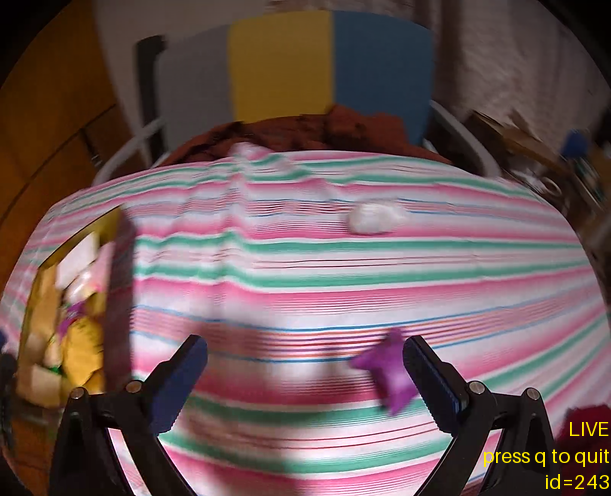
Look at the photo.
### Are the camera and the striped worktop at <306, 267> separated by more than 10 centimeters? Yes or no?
Yes

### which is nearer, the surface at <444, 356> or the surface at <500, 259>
The surface at <444, 356>

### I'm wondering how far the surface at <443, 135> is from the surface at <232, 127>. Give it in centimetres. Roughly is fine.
77 centimeters

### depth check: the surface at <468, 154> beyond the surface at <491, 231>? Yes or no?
Yes

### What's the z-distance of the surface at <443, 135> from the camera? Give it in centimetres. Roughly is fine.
70 centimeters

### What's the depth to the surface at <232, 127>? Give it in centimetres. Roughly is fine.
54 centimeters

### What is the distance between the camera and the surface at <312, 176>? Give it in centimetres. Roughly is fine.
32 centimeters

